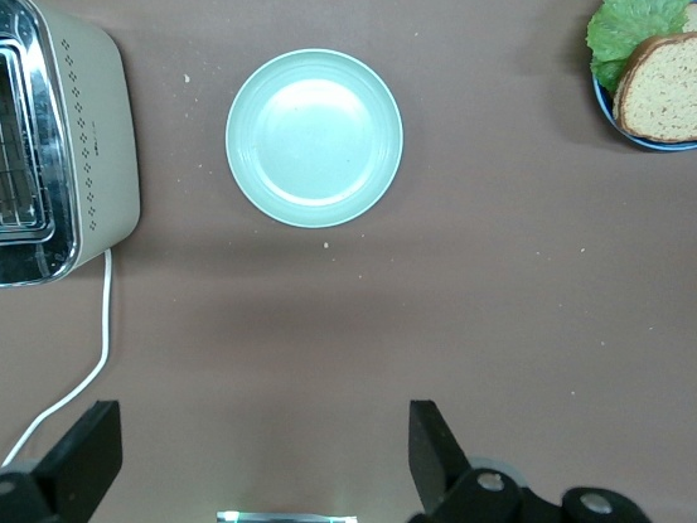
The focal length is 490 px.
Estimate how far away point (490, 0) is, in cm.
53.7
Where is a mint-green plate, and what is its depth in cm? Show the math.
Position in the image: (314, 129)
Edges: (314, 49), (314, 227)
Size in pixels = 227 − 49 = 178 px
True size ≈ 19.9 cm
Distance = focal length × true size ÷ size in pixels = 490 × 19.9 ÷ 178 = 54.8 cm
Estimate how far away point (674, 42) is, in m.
0.477
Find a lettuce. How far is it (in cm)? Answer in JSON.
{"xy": [648, 5], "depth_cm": 49.2}
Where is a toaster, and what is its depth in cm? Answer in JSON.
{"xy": [14, 154], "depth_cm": 42.5}
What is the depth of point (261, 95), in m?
0.552
